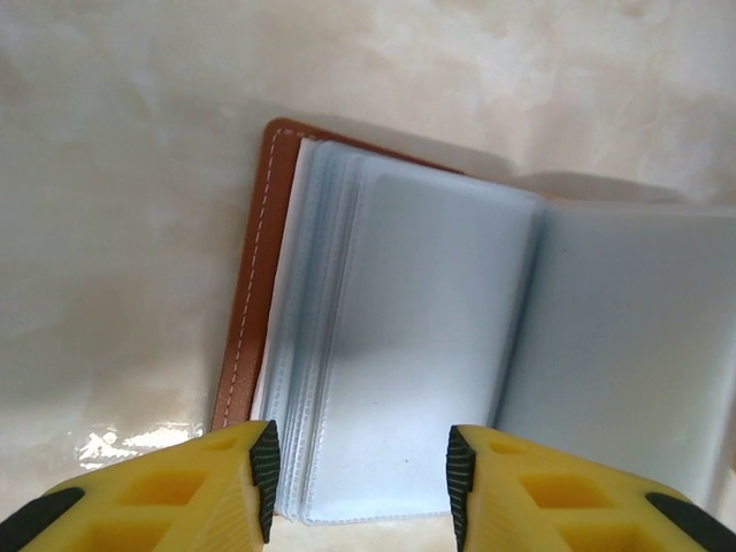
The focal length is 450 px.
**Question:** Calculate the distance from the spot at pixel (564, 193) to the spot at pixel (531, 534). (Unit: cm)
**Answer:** ~12.1 cm

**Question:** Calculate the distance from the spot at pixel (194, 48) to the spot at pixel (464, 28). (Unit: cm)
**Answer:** ~7.3 cm

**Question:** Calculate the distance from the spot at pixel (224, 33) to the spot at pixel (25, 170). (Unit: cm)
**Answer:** ~5.3 cm

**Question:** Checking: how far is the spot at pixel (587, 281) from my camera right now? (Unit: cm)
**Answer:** ~12.7 cm

